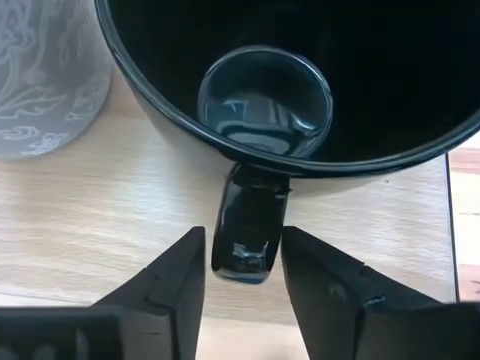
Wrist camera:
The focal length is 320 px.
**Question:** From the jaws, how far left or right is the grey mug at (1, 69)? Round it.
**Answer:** 7 cm left

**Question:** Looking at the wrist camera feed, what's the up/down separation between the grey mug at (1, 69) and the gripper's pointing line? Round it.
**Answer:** 5 cm up

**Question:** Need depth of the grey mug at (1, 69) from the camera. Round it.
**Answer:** about 9 cm

